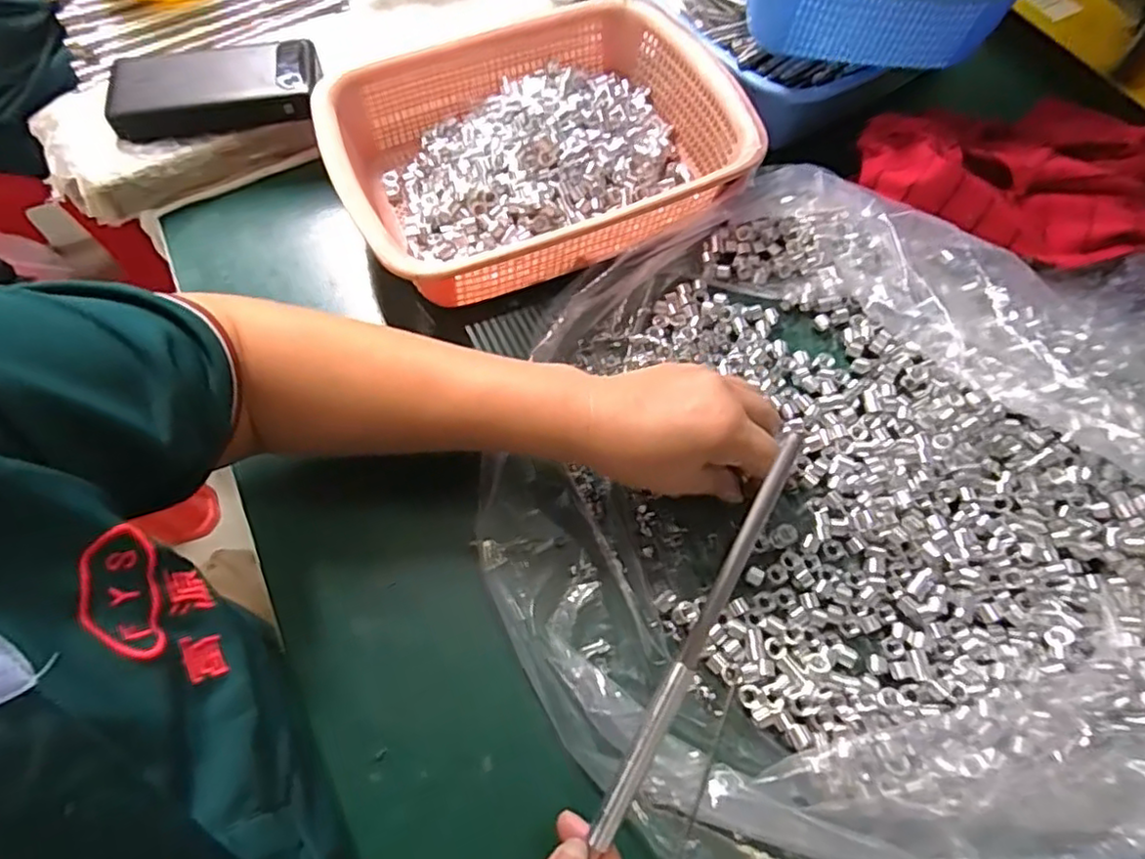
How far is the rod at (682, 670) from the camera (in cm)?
28.7
